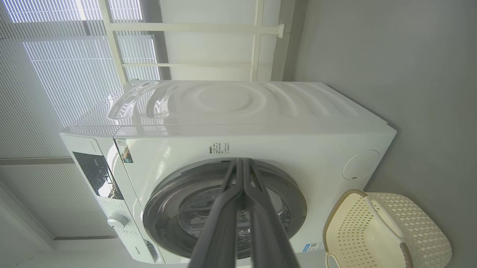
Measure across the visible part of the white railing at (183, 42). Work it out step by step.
Actual size ≈ 92.2 cm
Edge pixels: (108, 42), (260, 42)
Size in the image = 260 - 108 = 152 px
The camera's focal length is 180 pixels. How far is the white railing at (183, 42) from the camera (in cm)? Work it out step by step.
Depth = focal length × actual size / size in the image = 180 × 92.2 / 152 = 109.2 cm
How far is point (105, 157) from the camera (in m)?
0.428
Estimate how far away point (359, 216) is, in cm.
55.7
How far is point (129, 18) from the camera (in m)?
1.106
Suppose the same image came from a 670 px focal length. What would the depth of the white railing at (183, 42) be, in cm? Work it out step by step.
Depth = focal length × actual size / size in the image = 670 × 92.2 / 152 = 406.4 cm
